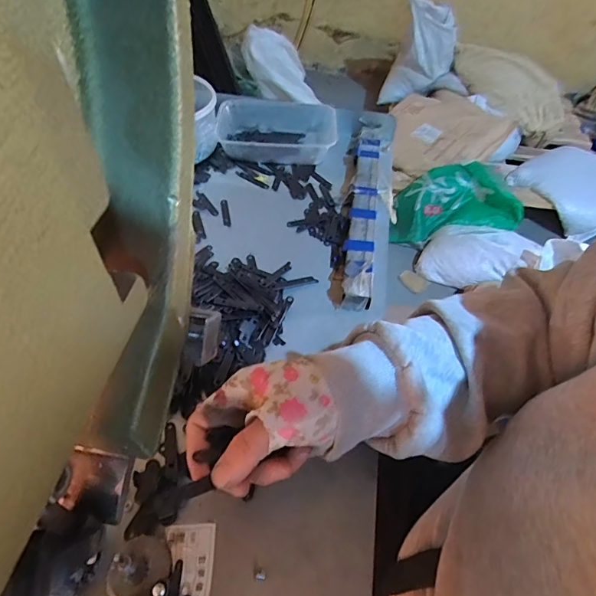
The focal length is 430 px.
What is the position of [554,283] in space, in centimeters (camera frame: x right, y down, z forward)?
(20.3, -1.2, 34.0)

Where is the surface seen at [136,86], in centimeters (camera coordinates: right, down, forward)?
(-5.1, -6.6, 14.1)

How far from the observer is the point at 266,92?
1.884 m

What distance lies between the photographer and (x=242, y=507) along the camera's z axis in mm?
314

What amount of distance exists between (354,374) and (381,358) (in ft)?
0.087

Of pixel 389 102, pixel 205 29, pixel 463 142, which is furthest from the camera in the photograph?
pixel 389 102

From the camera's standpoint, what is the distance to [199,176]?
0.579 m

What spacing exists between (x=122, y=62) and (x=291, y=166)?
0.467 m

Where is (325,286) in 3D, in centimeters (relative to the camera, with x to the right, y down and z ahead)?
(2.9, -1.2, 46.4)

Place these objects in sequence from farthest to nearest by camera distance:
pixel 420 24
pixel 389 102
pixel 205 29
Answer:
pixel 389 102 > pixel 420 24 > pixel 205 29

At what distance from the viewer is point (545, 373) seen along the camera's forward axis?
1.038 feet

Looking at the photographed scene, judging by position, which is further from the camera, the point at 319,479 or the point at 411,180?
the point at 411,180

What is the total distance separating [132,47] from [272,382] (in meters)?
0.190

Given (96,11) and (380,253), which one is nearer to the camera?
(96,11)

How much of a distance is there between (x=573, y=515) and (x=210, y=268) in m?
0.368

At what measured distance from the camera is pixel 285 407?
255 mm

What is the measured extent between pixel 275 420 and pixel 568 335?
214mm

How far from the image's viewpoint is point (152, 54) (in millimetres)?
137

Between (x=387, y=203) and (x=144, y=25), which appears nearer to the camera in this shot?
(x=144, y=25)

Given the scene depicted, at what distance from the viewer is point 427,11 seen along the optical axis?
2087mm

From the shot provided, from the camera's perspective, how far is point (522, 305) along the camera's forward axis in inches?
12.89

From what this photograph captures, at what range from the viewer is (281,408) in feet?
0.837

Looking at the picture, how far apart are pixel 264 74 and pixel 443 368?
6.083ft
